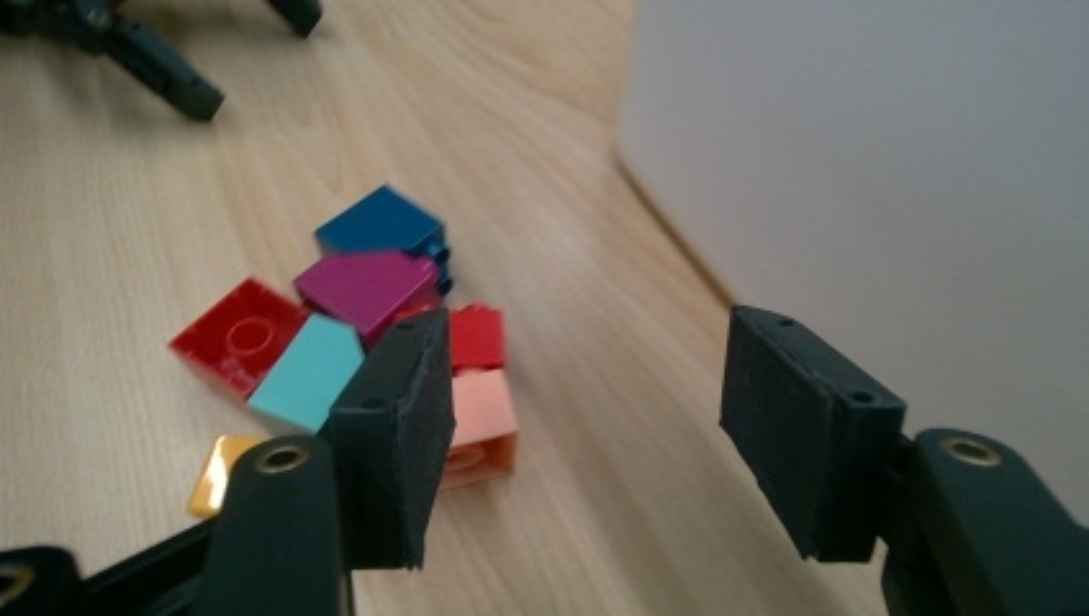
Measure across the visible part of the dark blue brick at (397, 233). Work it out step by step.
Real span ≈ 3.8 cm
Edge pixels: (339, 213), (448, 251)
Span in the image = √((448 − 339)² + (251 − 213)²) = 115 px
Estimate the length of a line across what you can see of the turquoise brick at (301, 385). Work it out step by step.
Real span ≈ 3.1 cm
Edge pixels: (280, 420), (342, 323)
Span in the image = √((342 − 280)² + (420 − 323)²) = 115 px
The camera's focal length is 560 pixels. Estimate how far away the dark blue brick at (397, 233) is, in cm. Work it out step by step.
Distance = focal length × real span ÷ span in the image = 560 × 3.8 ÷ 115 = 18.5 cm
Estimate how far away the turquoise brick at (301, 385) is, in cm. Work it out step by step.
Distance = focal length × real span ÷ span in the image = 560 × 3.1 ÷ 115 = 15.1 cm
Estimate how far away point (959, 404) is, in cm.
13.3
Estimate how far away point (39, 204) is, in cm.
21.6
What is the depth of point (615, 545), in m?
0.159
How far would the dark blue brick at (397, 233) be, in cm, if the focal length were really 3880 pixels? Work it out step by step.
Distance = focal length × real span ÷ span in the image = 3880 × 3.8 ÷ 115 = 128.2 cm
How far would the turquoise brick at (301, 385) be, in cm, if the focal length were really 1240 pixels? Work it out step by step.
Distance = focal length × real span ÷ span in the image = 1240 × 3.1 ÷ 115 = 33.4 cm
